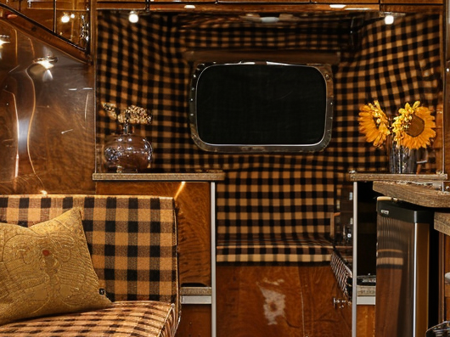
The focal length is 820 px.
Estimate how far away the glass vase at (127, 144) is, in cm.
372.5
